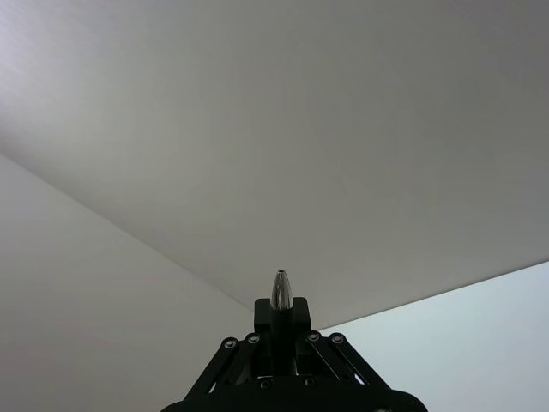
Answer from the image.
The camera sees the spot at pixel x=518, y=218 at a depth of 31.9 cm.
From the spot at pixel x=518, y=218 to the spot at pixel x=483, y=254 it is 6.8 cm.
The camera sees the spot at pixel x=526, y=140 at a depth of 26.3 cm.
